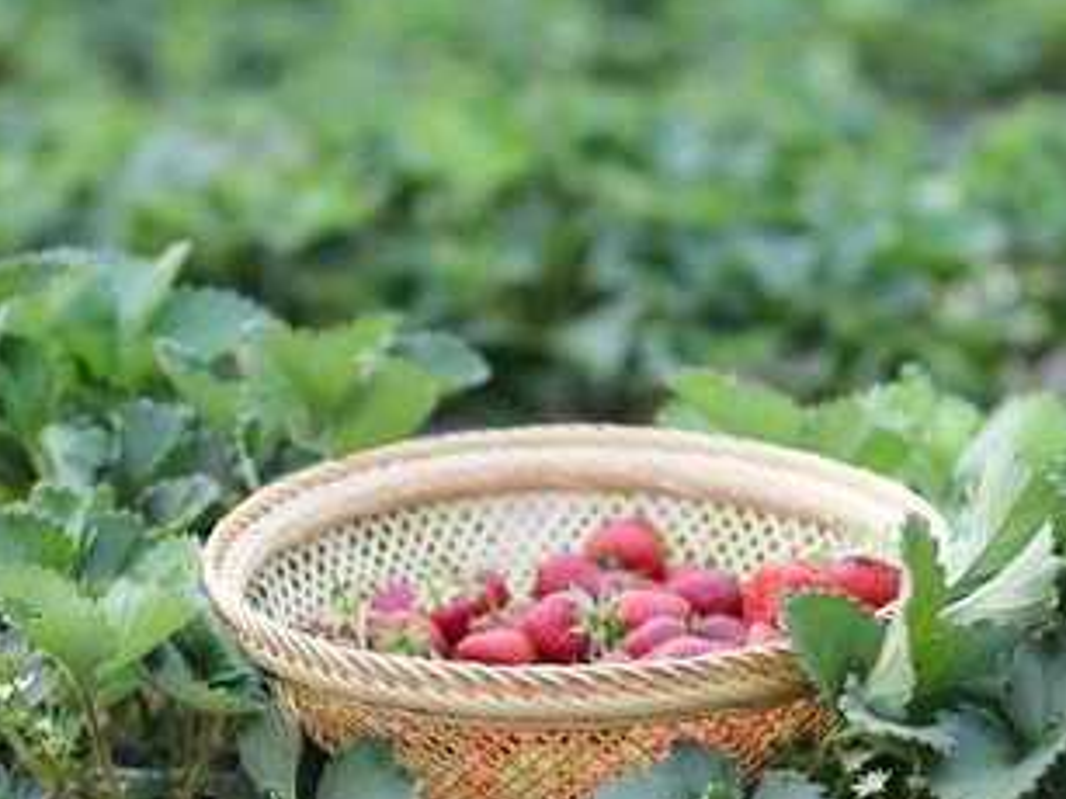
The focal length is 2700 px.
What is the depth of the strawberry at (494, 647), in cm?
245.3
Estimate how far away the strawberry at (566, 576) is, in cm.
265.0
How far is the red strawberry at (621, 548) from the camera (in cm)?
272.1
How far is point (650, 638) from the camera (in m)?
2.461
